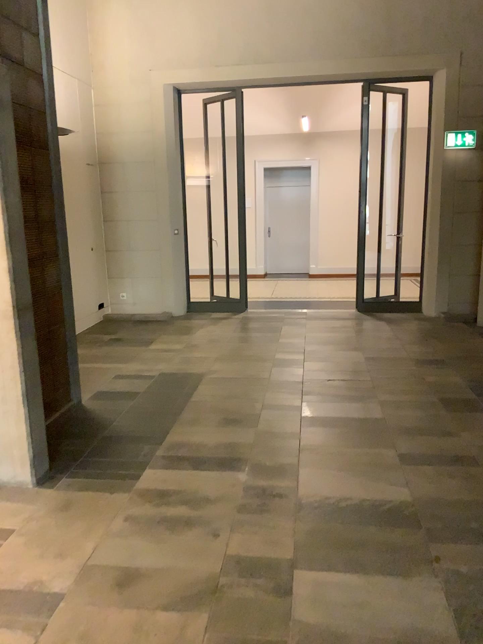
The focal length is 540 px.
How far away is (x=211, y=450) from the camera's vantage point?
3.40 metres

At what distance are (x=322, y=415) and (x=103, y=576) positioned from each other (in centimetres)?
206

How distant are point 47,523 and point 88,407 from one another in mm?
1569

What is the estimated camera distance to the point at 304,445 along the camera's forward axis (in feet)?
11.2

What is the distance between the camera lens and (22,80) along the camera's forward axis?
3574 millimetres

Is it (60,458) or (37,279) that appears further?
(37,279)

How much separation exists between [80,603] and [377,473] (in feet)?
5.62

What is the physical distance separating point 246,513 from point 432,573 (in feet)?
2.95

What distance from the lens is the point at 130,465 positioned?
3.23 metres

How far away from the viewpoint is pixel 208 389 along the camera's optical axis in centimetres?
452

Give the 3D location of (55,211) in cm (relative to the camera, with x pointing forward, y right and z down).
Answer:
(389, -134, -75)

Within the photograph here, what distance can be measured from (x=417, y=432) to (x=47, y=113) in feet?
11.1

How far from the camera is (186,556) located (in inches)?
93.5

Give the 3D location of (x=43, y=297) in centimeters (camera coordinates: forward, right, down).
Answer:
(385, -142, -13)

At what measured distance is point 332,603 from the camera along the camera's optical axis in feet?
6.79

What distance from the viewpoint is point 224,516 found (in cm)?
268

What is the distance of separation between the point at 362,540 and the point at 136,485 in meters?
1.27

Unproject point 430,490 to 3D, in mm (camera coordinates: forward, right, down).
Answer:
(2857, 1011, 936)

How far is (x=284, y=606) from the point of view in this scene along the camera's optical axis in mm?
2061
